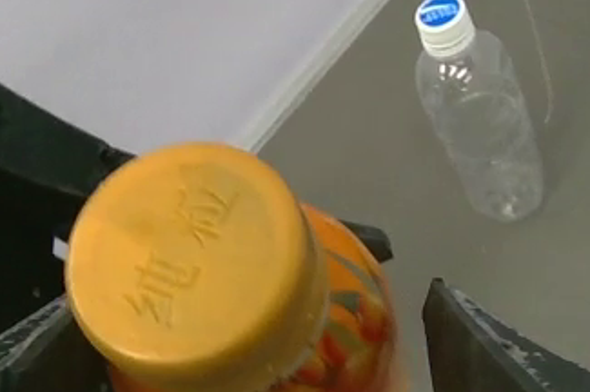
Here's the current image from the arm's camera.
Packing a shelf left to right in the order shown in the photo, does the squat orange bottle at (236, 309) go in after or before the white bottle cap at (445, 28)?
before
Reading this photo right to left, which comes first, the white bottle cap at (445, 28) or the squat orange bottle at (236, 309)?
the white bottle cap
